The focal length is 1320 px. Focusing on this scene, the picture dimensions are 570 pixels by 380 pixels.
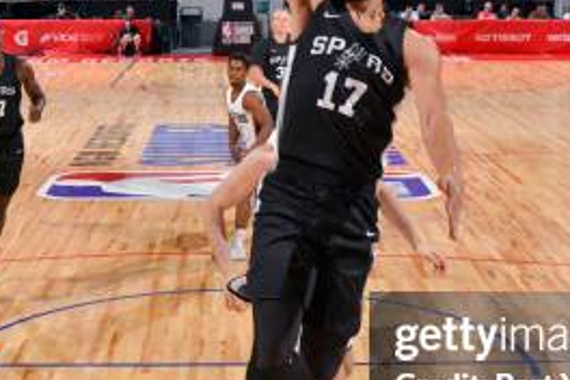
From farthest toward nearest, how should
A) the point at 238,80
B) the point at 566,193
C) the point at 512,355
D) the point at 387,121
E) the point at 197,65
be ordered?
the point at 197,65
the point at 566,193
the point at 238,80
the point at 512,355
the point at 387,121

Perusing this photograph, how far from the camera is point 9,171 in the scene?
8965mm

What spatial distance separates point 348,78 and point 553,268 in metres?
5.99

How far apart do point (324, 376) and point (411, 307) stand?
4.17 m

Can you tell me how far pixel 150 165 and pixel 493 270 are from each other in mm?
5806

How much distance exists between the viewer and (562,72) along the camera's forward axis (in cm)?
2598

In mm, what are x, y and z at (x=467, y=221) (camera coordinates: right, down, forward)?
(1645, 283, 11966)

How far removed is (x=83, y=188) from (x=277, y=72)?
15.8 feet

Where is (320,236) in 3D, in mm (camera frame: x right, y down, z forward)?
(122, 160, 4550)

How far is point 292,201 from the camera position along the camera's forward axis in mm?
4549

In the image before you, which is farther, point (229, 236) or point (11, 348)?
point (229, 236)

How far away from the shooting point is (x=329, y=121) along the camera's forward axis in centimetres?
450

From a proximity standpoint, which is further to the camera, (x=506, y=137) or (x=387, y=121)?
(x=506, y=137)

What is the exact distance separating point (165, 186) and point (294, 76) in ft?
29.8

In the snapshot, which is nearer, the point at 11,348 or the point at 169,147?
the point at 11,348

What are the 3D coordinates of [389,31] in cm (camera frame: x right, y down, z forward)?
(35, -54, 450)

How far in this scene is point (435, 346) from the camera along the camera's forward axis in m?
8.19

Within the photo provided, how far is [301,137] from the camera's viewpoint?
455 cm

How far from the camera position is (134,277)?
32.2 ft

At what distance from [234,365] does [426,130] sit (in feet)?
11.6

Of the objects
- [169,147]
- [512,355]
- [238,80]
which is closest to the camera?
[512,355]

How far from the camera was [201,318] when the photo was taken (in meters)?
8.75

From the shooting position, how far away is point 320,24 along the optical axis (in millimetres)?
4545
